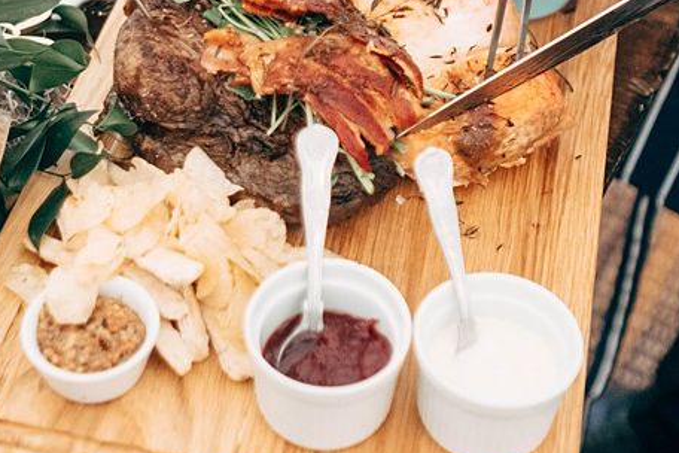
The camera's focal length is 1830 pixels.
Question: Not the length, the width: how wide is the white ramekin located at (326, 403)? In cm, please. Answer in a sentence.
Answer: Width-wise, the white ramekin located at (326, 403) comes in at 7.4 cm.

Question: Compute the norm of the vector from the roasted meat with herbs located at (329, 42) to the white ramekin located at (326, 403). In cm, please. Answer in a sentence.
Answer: The distance from the roasted meat with herbs located at (329, 42) to the white ramekin located at (326, 403) is 21.5 cm.

